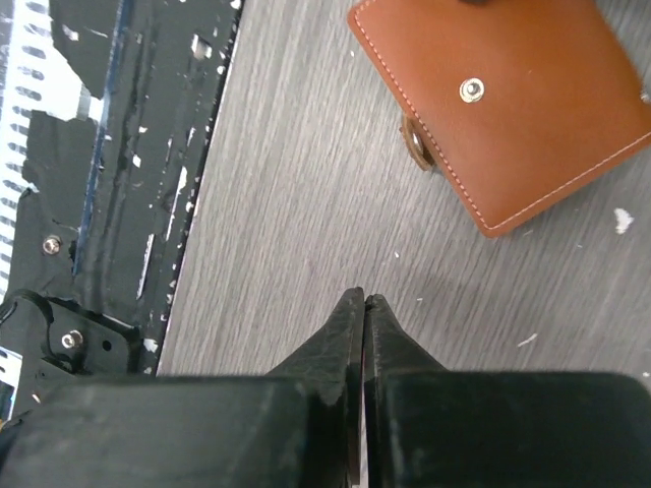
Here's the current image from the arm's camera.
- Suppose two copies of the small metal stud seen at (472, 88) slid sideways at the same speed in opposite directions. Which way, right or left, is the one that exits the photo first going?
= right
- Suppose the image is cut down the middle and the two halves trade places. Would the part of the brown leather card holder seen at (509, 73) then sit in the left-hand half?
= yes
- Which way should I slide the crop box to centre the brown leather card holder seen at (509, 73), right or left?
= right
